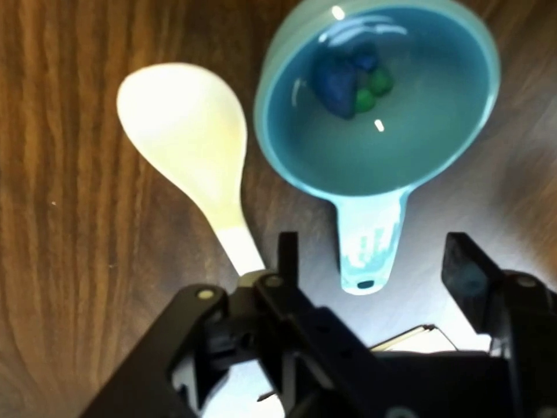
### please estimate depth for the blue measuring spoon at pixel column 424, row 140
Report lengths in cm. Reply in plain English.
Looking through the camera, the blue measuring spoon at pixel column 424, row 140 is about 12.4 cm away.

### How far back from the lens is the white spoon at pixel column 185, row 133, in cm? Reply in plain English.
The white spoon at pixel column 185, row 133 has a depth from the camera of 13.6 cm.

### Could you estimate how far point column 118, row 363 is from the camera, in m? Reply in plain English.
From where the picture was taken, point column 118, row 363 is about 0.236 m away.

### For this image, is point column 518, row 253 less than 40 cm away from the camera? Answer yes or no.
Yes.

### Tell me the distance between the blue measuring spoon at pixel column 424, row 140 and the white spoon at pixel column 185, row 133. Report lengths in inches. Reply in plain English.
Between the blue measuring spoon at pixel column 424, row 140 and the white spoon at pixel column 185, row 133, the distance is 2.9 in.

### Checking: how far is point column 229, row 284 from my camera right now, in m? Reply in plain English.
Point column 229, row 284 has a depth from the camera of 0.200 m.

